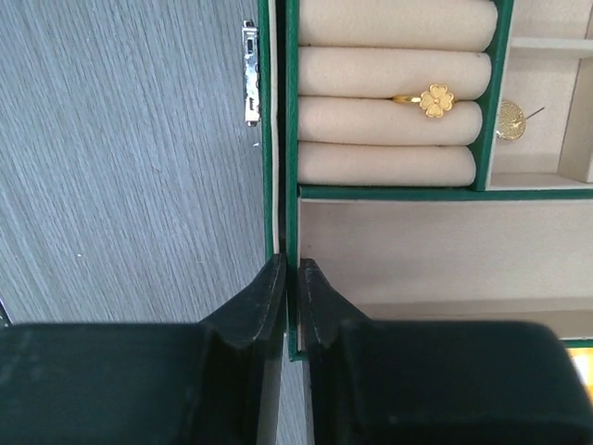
Tell me: the spot at pixel [239, 234] or the spot at pixel [556, 48], which is nearer the camera? Use a full sentence. Comparing the spot at pixel [239, 234] and the spot at pixel [556, 48], the smaller distance from the camera belongs to the spot at pixel [556, 48].
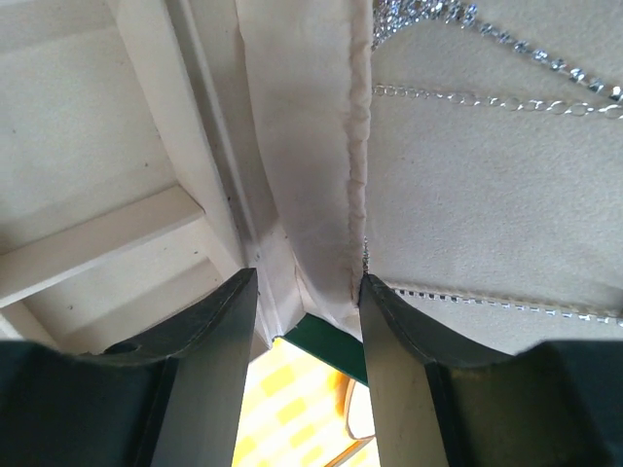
Tell me: the spot at pixel [339, 59] or the spot at pixel [592, 16], which is nearer the camera? Use a full sentence. Comparing the spot at pixel [339, 59] and the spot at pixel [592, 16], the smaller distance from the camera belongs to the spot at pixel [592, 16].
